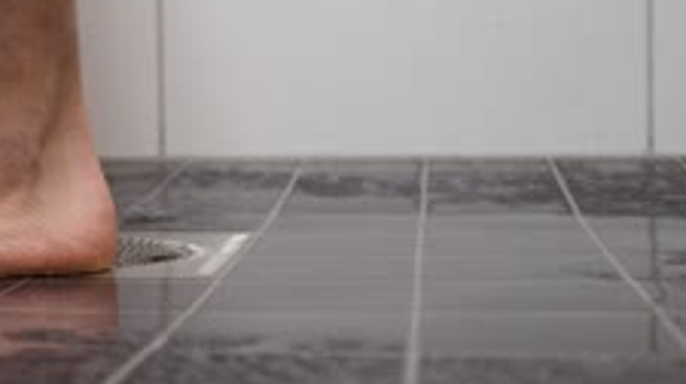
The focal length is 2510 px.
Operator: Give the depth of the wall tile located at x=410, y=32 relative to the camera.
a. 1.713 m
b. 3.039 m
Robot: a. 1.713 m
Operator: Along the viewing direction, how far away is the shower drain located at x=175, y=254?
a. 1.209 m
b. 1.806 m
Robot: a. 1.209 m
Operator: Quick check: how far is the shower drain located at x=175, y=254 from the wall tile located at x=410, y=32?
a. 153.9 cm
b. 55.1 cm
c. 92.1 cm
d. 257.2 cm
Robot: b. 55.1 cm
